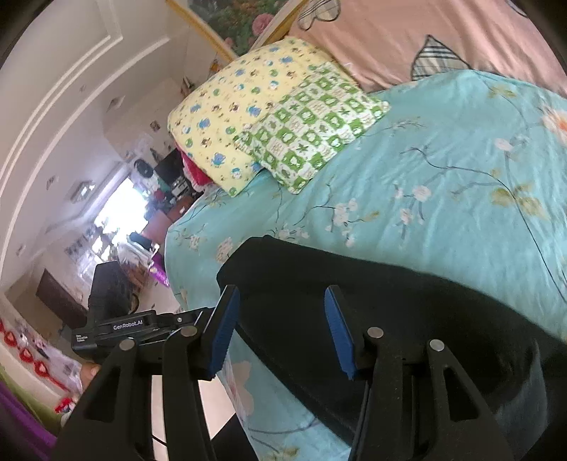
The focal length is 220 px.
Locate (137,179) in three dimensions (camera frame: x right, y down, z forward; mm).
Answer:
(-2002, -751, 2486)

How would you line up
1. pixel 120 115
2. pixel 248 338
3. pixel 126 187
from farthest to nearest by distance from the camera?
pixel 126 187, pixel 120 115, pixel 248 338

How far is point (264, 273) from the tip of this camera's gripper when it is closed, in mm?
157

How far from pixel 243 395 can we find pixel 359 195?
1.068ft

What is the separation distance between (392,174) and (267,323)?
282 millimetres

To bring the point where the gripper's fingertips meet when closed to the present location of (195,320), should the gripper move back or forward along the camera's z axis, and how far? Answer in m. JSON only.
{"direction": "forward", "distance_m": 0.081}

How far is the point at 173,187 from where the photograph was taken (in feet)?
8.360

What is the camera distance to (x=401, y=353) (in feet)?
0.201

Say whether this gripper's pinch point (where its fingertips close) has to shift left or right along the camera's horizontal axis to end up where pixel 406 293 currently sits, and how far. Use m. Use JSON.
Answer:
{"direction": "right", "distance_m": 0.105}

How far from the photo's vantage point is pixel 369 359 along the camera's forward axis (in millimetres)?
66

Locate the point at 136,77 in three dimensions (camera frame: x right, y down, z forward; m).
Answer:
(-1.597, -1.717, 1.519)

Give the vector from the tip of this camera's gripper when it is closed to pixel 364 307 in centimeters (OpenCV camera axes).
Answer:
(7.2, 2.9, 4.7)

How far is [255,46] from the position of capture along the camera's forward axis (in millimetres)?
901

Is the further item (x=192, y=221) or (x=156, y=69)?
(x=156, y=69)

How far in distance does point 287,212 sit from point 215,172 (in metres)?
0.241

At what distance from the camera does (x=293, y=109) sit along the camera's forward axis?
476 mm

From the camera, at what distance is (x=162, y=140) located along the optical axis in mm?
2453

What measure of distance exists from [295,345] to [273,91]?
59.5 centimetres

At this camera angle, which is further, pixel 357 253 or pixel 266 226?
pixel 266 226

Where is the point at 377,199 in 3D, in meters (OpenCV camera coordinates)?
(0.140, -0.051, 0.295)

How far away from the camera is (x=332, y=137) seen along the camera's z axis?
1.515 feet

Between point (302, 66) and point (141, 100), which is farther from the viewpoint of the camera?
point (141, 100)

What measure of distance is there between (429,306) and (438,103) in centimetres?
42.0

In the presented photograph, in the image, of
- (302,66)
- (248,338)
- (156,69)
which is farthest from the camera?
(156,69)

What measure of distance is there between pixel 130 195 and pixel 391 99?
16.277 feet

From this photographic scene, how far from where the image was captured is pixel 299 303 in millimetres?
232

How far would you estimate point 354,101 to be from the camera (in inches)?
17.14
